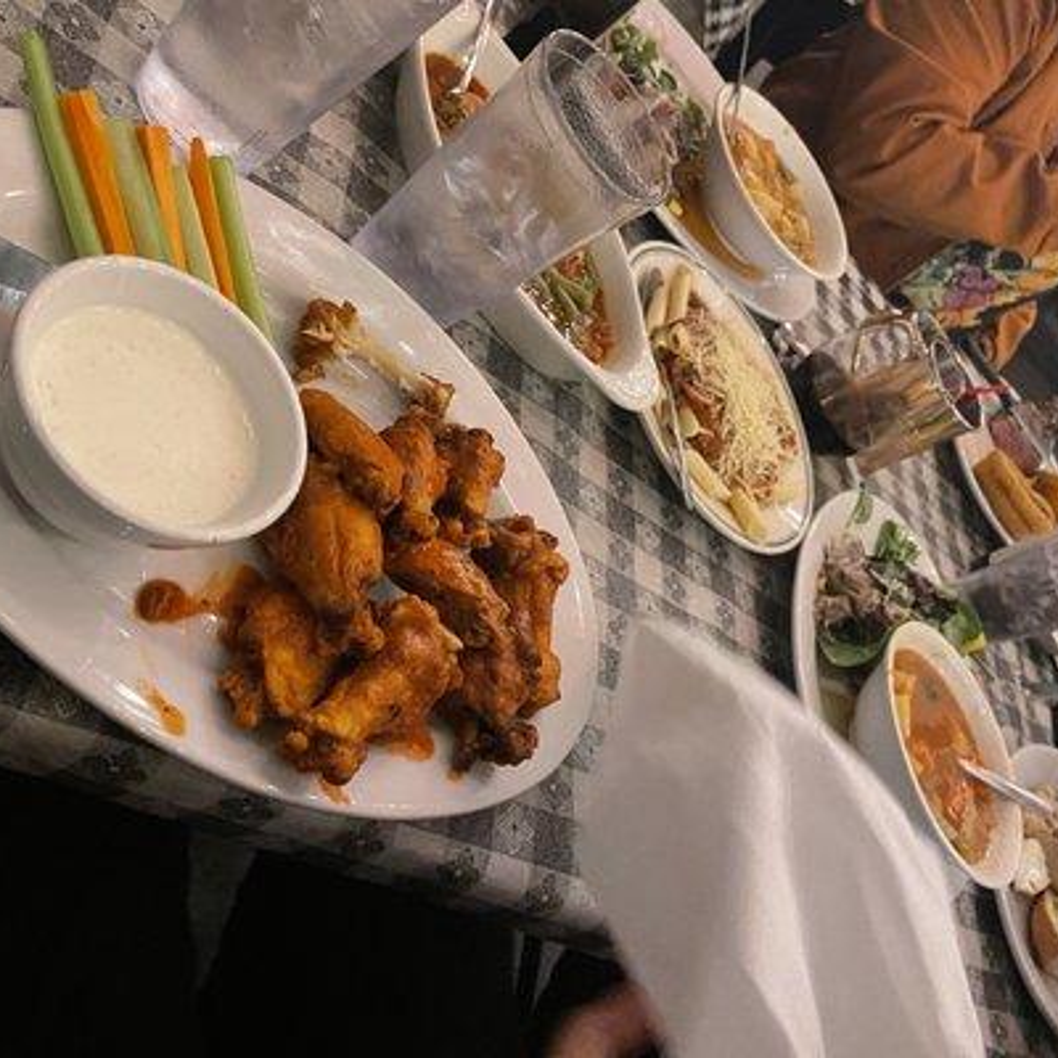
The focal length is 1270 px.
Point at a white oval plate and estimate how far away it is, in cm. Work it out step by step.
Pixel: (662, 432)
Edges: (670, 244), (778, 554)
Size in pixels = sqrt((778 - 670)^2 + (554 - 244)^2) = 328 px
True size ≈ 20.3 cm
Depth = focal length * true size / size in pixels = 1270 * 20.3 / 328 = 78.6 cm
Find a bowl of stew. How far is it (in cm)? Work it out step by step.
Pixel: (932, 747)
Edges: (892, 636), (998, 887)
Size in pixels = sqrt((998 - 892)^2 + (887 - 636)^2) = 272 px
True size ≈ 16.1 cm
Depth = focal length * true size / size in pixels = 1270 * 16.1 / 272 = 75.2 cm
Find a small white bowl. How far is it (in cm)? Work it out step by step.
Pixel: (220, 345)
Edges: (14, 345), (302, 472)
Size in pixels = sqrt((302 - 14)^2 + (472 - 345)^2) = 315 px
True size ≈ 10.7 cm
Depth = focal length * true size / size in pixels = 1270 * 10.7 / 315 = 43.1 cm
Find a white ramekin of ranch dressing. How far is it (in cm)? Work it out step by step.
Pixel: (146, 408)
Edges: (19, 316), (284, 509)
Size in pixels = sqrt((284 - 19)^2 + (509 - 316)^2) = 328 px
True size ≈ 11.0 cm
Depth = focal length * true size / size in pixels = 1270 * 11.0 / 328 = 42.6 cm
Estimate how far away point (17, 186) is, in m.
0.46
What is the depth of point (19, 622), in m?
0.40
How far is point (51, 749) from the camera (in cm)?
42.4
